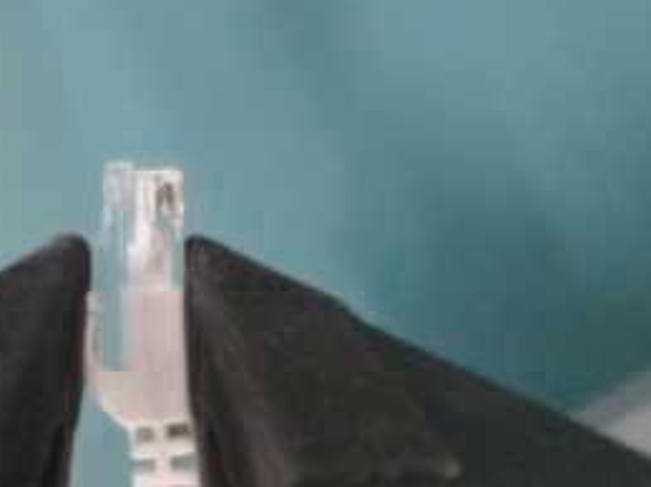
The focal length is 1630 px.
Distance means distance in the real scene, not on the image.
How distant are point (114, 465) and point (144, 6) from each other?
0.06 m

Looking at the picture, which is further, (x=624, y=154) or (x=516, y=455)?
(x=624, y=154)

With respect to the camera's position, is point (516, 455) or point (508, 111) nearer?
point (516, 455)

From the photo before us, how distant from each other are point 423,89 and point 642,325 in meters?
0.04

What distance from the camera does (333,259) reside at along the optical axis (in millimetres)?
205

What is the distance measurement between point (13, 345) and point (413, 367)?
0.089ft

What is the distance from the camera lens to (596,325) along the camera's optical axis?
0.20m

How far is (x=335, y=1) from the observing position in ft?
0.67

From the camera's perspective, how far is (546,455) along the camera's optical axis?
9.4 cm

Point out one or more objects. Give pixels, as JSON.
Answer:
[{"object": "connector plug", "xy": [144, 237]}]

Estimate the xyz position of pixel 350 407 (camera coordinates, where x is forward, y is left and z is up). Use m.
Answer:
(0.100, -0.002, -0.010)

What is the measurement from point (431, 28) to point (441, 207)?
0.02 meters

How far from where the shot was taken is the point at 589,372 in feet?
0.67

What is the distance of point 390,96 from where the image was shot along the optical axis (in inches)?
8.00

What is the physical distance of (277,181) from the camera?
204 millimetres

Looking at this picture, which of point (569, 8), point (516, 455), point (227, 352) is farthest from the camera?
point (569, 8)

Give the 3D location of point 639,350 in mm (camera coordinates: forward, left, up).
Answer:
(204, -38, -13)

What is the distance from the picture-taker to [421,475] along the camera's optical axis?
0.296 ft
